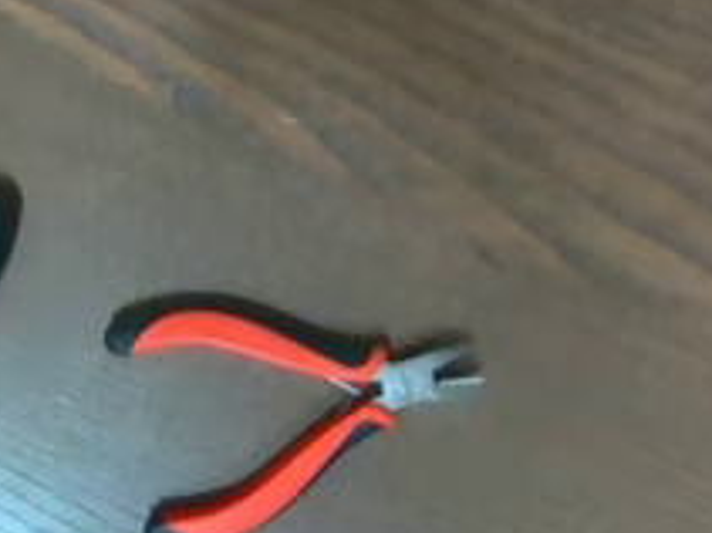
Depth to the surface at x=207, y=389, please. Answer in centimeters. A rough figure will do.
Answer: about 34 cm
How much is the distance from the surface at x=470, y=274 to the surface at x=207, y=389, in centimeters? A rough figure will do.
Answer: about 9 cm
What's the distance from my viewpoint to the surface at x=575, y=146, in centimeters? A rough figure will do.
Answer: about 35 cm
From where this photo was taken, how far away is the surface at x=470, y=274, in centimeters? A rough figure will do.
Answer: about 35 cm
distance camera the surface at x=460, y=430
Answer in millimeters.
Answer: about 348 mm
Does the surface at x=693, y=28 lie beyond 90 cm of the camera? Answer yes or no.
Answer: no
